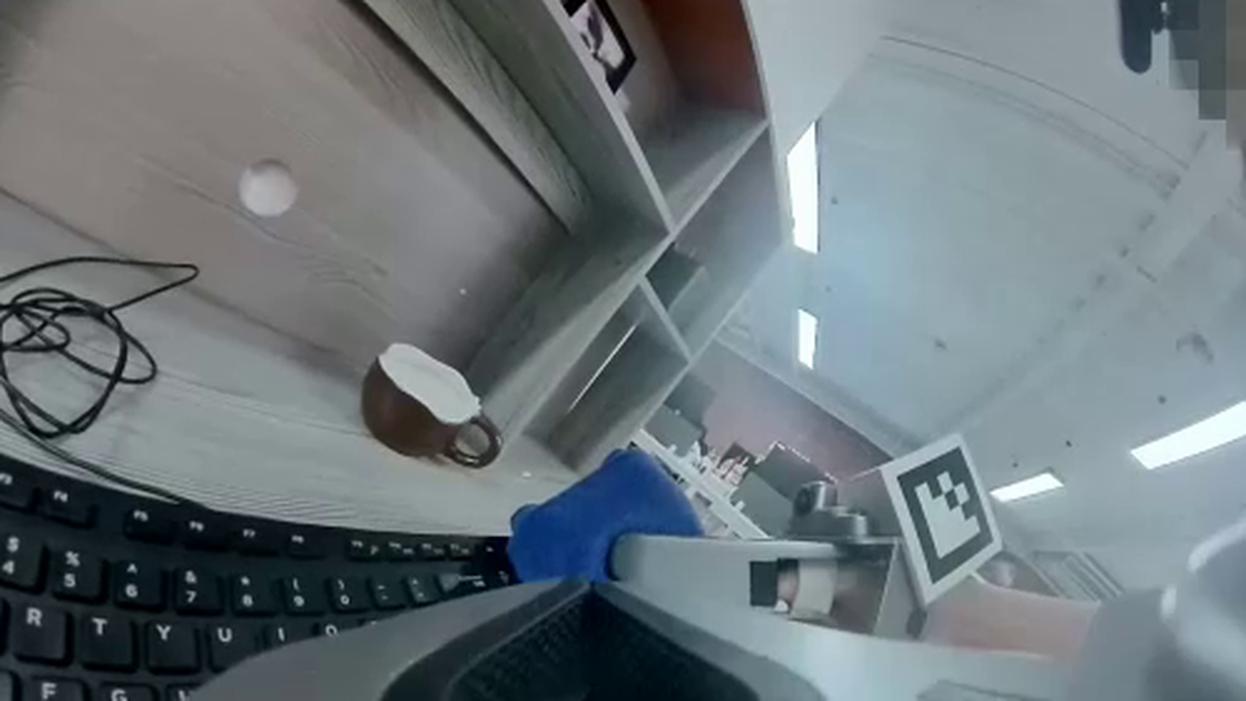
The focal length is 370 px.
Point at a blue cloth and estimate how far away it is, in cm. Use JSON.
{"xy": [564, 540], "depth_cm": 17.5}
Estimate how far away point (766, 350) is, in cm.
522.8
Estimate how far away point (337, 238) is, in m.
0.306
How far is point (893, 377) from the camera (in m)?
3.382
